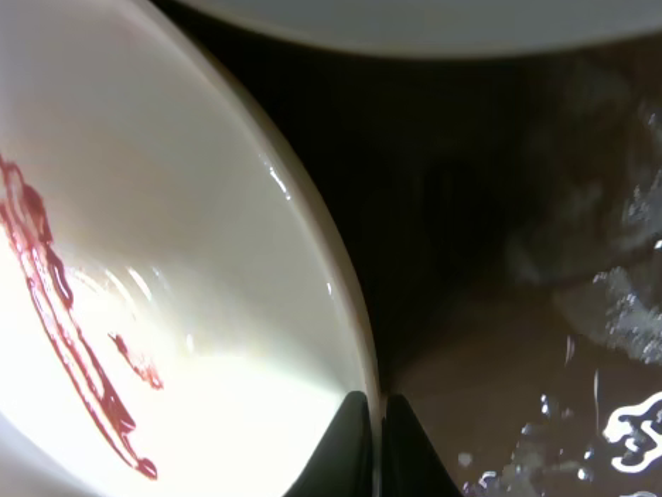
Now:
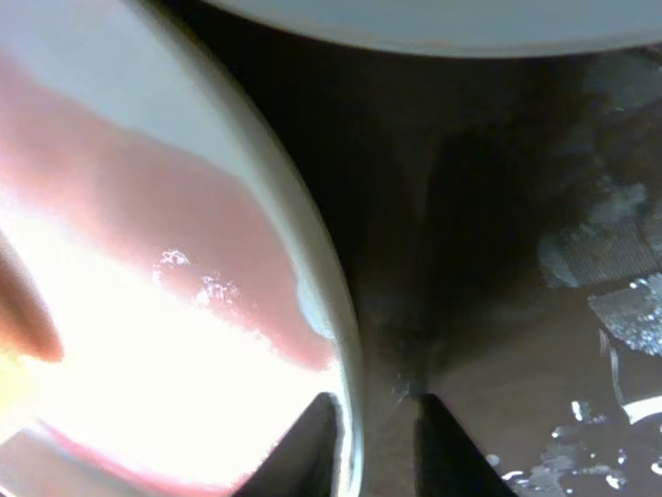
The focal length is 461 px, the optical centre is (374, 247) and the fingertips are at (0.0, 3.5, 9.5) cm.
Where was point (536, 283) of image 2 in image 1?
[503, 282]
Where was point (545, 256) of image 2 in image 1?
[511, 256]
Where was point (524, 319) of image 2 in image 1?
[492, 318]
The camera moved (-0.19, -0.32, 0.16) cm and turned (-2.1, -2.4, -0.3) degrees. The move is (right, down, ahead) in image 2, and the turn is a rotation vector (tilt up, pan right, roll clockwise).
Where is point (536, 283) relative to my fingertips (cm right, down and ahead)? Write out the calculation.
Same point in image 1: (503, 282)
Lens distortion: small
With the camera's turn undone = (503, 282) rotated by (2.1, 2.4, 0.3) degrees = (524, 266)
Disparity in y = 266 - 283 = -17 px
Pixels from centre = 266 - 247 = 19 px
Depth = (focal length × move down - pixels from centre × move ahead) / disparity = (461 × (-0.32) - 19 × 0.16) / (-17) = (-147.52 - 3.04) / (-17) = -150.56 / (-17) = 8.9 cm
Right of the camera = (x - centre x) × depth / focal length = (536 - 374) × 8.9 / 461 = 3.1 cm
Down from the camera = (y - centre y) × depth / focal length = (283 - 247) × 8.9 / 461 = 0.7 cm
Offset = (right, down, depth) - fingertips = (3.1, 0.7, 8.9) - (0.0, 3.5, 9.5) = (3.1, -2.8, -0.6) cm
Would closing now pinch that exact spot? no
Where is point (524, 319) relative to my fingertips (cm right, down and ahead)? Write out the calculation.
Same point in image 1: (492, 318)
Lens distortion: small
With the camera's turn undone = (492, 318) rotated by (2.1, 2.4, 0.3) degrees = (512, 302)
Disparity in y = 302 - 319 = -17 px
Pixels from centre = 302 - 247 = 55 px
Depth = (focal length × move down - pixels from centre × move ahead) / disparity = (461 × (-0.32) - 55 × 0.16) / (-17) = (-147.52 - 8.8) / (-17) = -156.32 / (-17) = 9.2 cm
Right of the camera = (x - centre x) × depth / focal length = (524 - 374) × 9.2 / 461 = 3.0 cm
Down from the camera = (y - centre y) × depth / focal length = (319 - 247) × 9.2 / 461 = 1.4 cm
Offset = (right, down, depth) - fingertips = (3.0, 1.4, 9.2) - (0.0, 3.5, 9.5) = (3.0, -2.1, -0.3) cm
Would closing now pinch that exact spot? no
